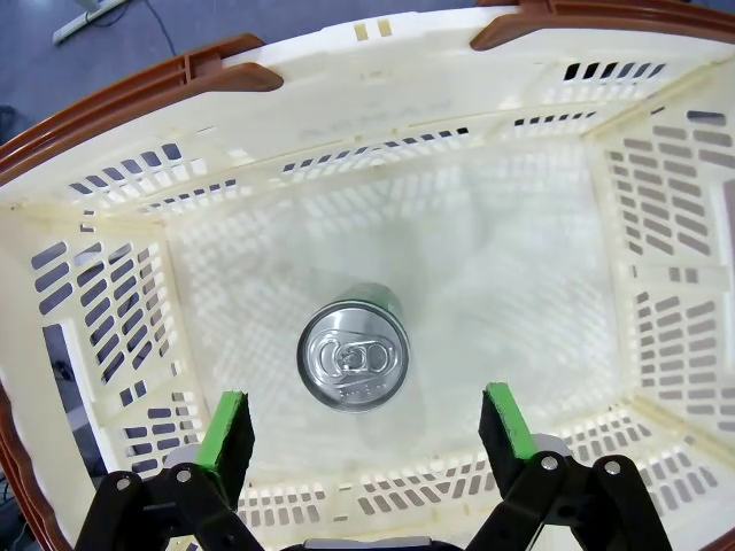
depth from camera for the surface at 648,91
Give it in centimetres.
19.1cm
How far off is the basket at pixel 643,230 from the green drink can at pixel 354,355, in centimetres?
22.7cm
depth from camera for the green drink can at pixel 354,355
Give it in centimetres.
18.4cm
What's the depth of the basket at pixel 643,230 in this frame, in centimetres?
25.2cm
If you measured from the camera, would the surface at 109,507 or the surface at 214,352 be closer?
The surface at 109,507
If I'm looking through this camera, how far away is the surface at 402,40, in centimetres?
11.5cm
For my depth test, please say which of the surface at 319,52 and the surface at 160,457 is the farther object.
The surface at 160,457
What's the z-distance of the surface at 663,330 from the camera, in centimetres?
24.8cm
